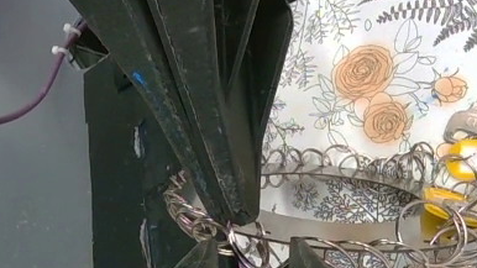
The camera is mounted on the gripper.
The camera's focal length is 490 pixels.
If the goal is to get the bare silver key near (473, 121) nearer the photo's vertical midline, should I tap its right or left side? right
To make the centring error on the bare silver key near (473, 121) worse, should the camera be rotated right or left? left
